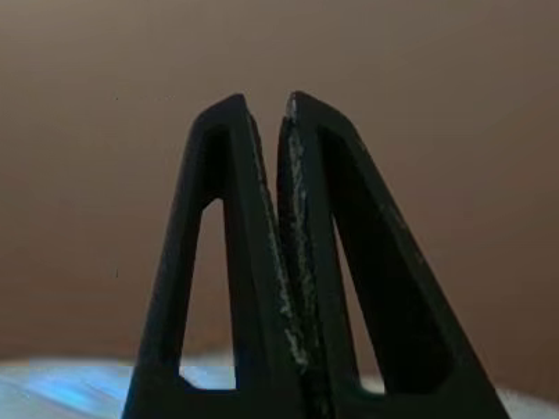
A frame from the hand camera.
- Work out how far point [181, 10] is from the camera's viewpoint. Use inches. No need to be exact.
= 107
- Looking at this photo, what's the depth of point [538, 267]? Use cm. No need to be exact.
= 256
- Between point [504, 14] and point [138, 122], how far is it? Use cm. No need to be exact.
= 114
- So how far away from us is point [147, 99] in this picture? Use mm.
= 2776
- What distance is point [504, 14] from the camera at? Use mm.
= 2518
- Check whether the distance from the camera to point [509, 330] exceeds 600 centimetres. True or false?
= False.
